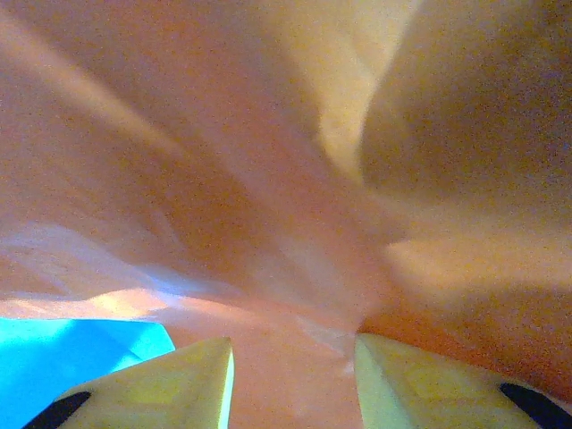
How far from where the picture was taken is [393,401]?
0.063m

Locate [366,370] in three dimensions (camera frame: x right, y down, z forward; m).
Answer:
(0.019, 0.037, 0.082)

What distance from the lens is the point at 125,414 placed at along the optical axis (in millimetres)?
58

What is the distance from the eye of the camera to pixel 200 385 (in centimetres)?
6.6

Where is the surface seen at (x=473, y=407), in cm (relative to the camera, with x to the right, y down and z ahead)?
(3.1, 3.2, 5.7)

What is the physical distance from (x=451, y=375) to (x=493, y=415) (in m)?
0.012

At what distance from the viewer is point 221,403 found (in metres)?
0.079

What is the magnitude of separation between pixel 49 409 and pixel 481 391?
7.6cm

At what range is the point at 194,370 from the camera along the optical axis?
0.071 metres

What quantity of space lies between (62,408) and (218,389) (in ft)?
0.097

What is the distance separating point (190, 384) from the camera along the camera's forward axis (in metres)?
0.066

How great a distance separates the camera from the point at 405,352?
7.7cm

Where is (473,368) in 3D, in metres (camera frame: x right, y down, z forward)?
(0.037, 0.031, 0.069)

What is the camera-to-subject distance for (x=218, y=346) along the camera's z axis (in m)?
0.083

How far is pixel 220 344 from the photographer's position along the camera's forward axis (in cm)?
8.4
